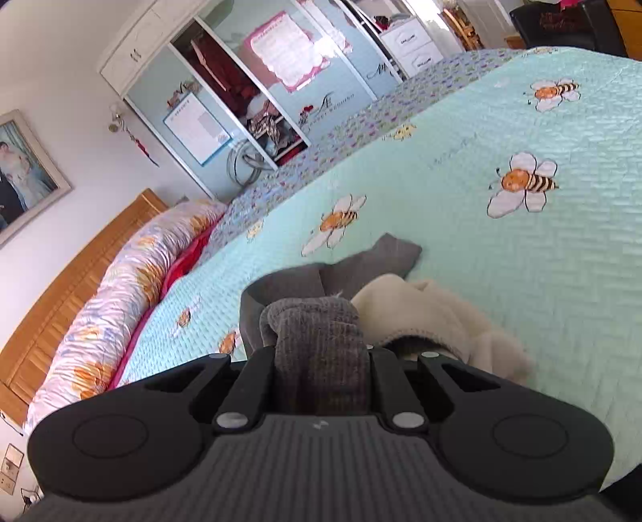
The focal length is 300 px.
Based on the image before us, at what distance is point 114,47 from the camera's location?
5.377 feet

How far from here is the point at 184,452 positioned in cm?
4.3

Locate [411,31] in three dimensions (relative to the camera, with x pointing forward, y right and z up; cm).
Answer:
(169.1, 66.6, 173.8)

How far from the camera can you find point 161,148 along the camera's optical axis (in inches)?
89.20

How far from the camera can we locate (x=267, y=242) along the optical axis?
77.6 centimetres

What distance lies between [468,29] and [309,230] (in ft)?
14.323

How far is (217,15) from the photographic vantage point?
1.635 m

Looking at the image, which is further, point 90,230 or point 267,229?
point 90,230

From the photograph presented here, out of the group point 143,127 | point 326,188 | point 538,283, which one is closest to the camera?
point 538,283

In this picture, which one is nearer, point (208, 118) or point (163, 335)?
point (163, 335)

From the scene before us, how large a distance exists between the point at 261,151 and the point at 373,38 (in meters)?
1.314

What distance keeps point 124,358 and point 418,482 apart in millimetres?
1142

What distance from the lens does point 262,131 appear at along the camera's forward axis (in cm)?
233.4

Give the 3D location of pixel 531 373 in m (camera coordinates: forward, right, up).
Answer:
(0.171, 0.154, -0.082)

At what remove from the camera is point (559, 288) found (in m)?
0.197

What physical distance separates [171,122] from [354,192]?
7.772ft

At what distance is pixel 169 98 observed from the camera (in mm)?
2063

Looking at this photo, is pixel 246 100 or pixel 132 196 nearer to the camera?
pixel 132 196

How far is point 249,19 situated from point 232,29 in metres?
0.157

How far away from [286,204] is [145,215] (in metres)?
1.283

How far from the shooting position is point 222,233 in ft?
4.408

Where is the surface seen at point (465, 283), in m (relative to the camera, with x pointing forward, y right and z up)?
(0.279, 0.143, -0.021)

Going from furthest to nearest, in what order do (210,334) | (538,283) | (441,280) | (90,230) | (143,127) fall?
(143,127), (90,230), (210,334), (441,280), (538,283)
